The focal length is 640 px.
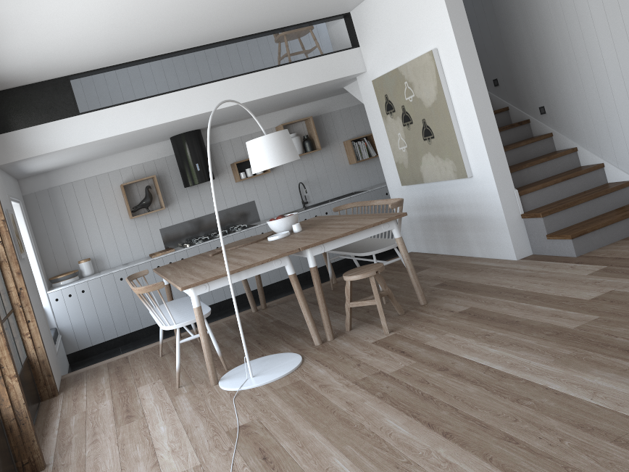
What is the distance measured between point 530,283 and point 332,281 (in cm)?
227

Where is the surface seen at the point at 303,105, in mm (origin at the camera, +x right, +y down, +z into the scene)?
(-163, -1847, 8974)

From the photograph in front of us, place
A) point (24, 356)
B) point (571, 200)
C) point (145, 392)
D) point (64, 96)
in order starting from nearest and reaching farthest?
point (145, 392), point (24, 356), point (571, 200), point (64, 96)

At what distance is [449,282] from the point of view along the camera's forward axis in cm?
569

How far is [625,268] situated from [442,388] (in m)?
2.01

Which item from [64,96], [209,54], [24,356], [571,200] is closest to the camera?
[24,356]

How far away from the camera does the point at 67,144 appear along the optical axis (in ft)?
20.2

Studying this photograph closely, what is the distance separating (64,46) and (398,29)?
3.20 metres

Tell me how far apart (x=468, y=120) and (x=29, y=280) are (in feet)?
14.2

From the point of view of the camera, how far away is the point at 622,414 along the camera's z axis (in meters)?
2.76

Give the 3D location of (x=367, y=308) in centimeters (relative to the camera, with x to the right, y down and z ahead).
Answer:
(46, 62, 559)

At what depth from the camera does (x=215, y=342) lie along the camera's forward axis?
4920 millimetres

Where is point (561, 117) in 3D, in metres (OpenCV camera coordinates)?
(2.44, -1.18, 6.43)

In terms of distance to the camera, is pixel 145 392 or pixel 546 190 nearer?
pixel 145 392

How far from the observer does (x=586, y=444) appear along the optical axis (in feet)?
8.57

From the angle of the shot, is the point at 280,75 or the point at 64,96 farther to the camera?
the point at 280,75

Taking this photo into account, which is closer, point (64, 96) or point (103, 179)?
point (64, 96)

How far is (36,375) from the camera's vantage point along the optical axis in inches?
218

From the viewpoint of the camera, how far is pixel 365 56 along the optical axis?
281 inches

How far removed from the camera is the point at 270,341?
5.40 metres

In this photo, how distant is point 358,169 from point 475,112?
3.70 m

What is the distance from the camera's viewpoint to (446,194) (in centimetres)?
650

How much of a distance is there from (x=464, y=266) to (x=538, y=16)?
8.36 ft
